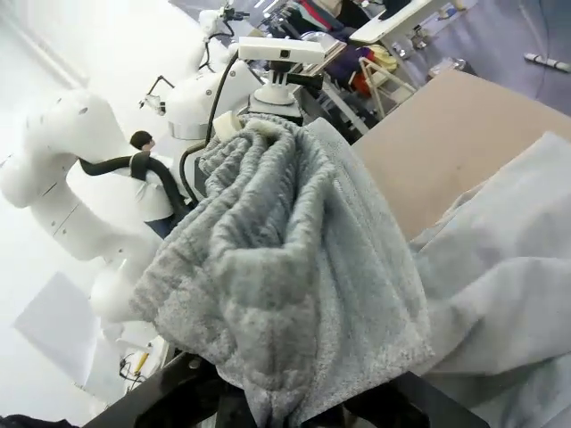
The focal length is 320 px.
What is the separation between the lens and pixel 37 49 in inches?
112.70

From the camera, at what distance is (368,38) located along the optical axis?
137.7 centimetres

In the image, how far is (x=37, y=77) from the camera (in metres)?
2.919

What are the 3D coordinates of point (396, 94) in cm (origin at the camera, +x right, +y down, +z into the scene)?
(87.2, -100.4, 230.5)

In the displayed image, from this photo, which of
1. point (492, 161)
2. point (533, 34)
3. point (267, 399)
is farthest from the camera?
point (533, 34)

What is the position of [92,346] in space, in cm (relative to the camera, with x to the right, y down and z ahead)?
(-59.6, 38.2, 82.3)

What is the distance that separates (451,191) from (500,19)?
124.67 inches

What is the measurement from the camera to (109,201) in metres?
2.870

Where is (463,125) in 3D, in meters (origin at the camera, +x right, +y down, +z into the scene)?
(0.281, -0.154, 0.442)

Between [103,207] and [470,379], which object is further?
[103,207]

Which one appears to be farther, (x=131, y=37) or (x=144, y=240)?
(x=131, y=37)

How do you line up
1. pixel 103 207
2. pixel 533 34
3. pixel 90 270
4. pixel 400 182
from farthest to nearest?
1. pixel 103 207
2. pixel 90 270
3. pixel 533 34
4. pixel 400 182

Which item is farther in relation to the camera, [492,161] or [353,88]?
[353,88]

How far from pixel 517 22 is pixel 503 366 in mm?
3128

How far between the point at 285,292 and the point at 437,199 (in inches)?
14.92

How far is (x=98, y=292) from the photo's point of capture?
1.951 ft

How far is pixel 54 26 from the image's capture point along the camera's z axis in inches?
113.82

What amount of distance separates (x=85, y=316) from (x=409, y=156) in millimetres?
1118

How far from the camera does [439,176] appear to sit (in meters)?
0.420

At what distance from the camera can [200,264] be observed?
90 mm

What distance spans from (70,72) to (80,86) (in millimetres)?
261

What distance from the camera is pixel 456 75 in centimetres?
55.4

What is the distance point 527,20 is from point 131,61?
158.89 inches
